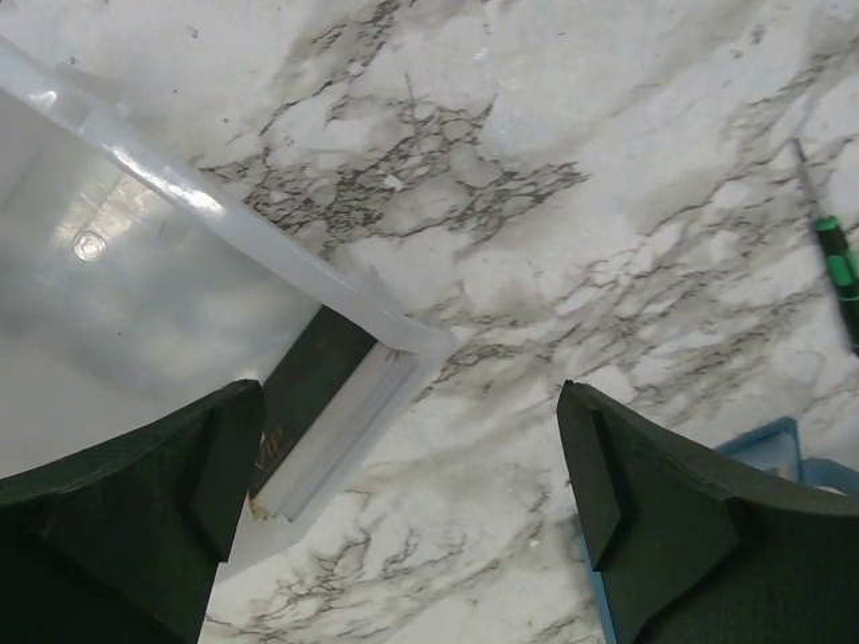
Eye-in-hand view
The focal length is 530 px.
<question>If this photo were printed on thin paper and viewed through the back against a light, would the dark credit card located at (312, 383) appear to the right or left of the thin green-black pen located at (839, 269)?
(a) right
(b) left</question>
<answer>a</answer>
<question>Project the centers of the dark credit card located at (312, 383) and the thin green-black pen located at (839, 269) onto the image's horizontal axis. Which end of the resulting interval, left or right, comes from the thin green-black pen located at (839, 269)?
(a) left
(b) right</question>
<answer>b</answer>
